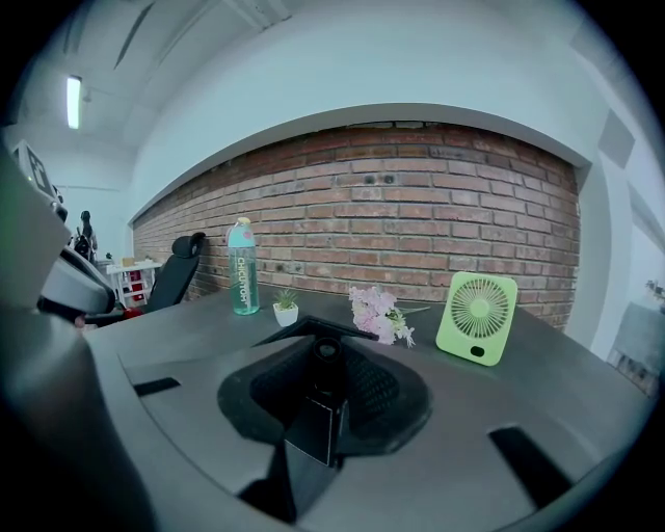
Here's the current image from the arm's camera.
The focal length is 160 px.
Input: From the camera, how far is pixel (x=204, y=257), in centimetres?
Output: 89.7cm
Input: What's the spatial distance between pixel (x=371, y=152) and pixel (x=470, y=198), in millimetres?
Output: 408mm
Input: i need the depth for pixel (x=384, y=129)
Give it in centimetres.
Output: 49.3cm
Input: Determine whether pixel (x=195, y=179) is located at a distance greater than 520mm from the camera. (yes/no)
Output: yes
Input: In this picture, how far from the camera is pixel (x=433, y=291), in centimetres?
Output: 51.0cm
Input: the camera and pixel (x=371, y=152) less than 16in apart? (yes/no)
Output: no
